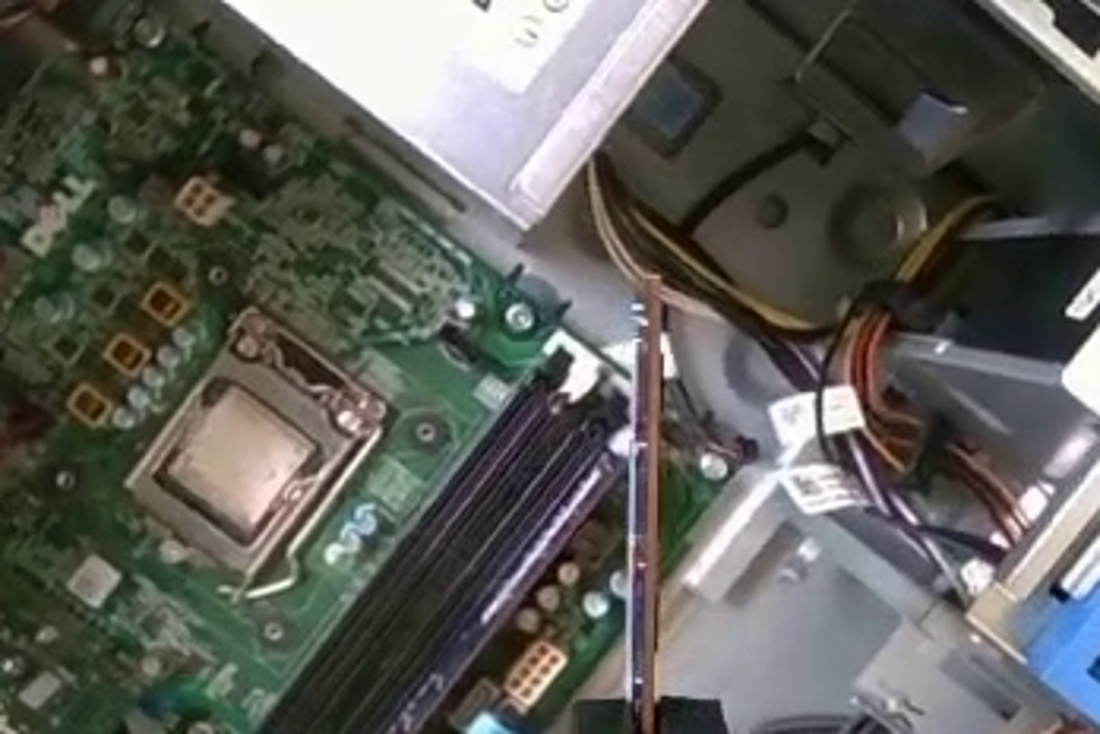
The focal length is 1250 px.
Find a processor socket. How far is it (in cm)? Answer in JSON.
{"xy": [276, 425], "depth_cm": 36.1}
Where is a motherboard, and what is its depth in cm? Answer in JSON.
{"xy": [200, 495], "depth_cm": 36.2}
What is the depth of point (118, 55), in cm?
35.2
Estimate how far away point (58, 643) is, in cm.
34.7
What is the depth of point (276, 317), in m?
0.362
